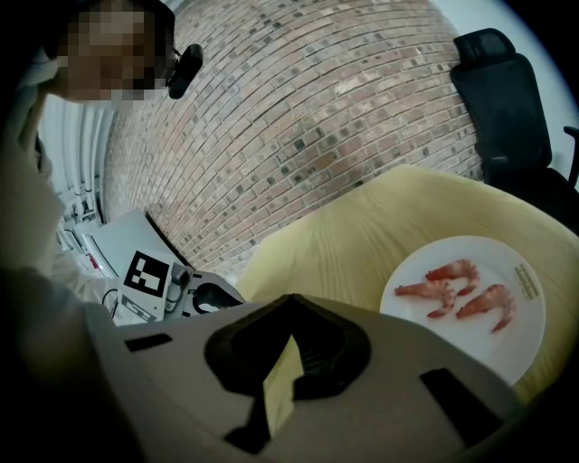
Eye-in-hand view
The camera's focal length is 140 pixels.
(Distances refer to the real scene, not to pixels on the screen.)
direct distance pixel (413, 238)–pixel (251, 197) - 707 mm
more remote of pixel (392, 156) and pixel (192, 158) - Pixel (192, 158)
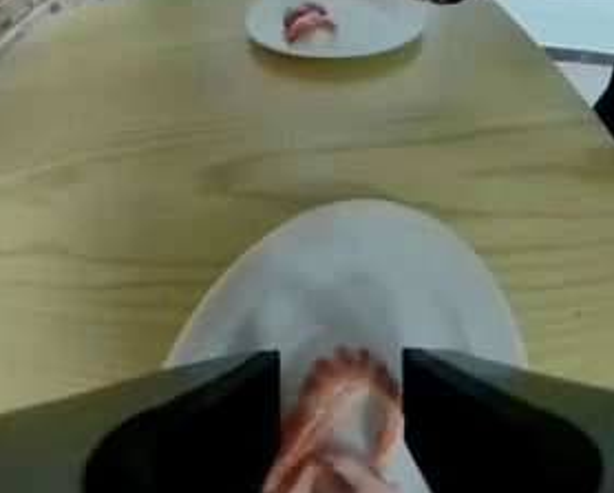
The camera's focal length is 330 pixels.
direct distance pixel (277, 173)–pixel (559, 3) - 1922 mm
more remote of pixel (358, 5) and pixel (233, 133) - Pixel (358, 5)
